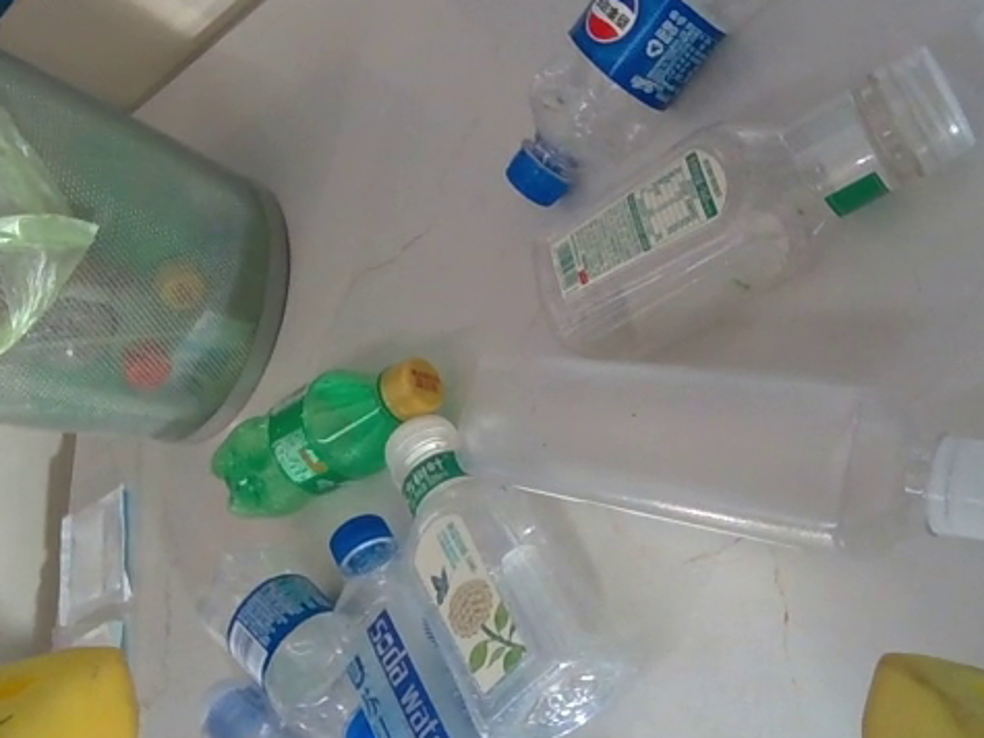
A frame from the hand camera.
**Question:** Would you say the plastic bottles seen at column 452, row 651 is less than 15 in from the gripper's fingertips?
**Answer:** yes

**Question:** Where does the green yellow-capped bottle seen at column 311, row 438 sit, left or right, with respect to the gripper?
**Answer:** left

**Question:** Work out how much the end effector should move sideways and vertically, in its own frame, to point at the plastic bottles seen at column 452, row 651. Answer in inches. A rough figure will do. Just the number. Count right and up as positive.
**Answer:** [-1, -7]

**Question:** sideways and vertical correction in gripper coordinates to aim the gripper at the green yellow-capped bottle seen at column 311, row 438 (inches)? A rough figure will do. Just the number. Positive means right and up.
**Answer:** [-4, -5]

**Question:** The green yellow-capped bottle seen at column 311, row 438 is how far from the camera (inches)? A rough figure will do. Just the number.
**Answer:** 17

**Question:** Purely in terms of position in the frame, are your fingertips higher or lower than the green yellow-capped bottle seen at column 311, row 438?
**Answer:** lower

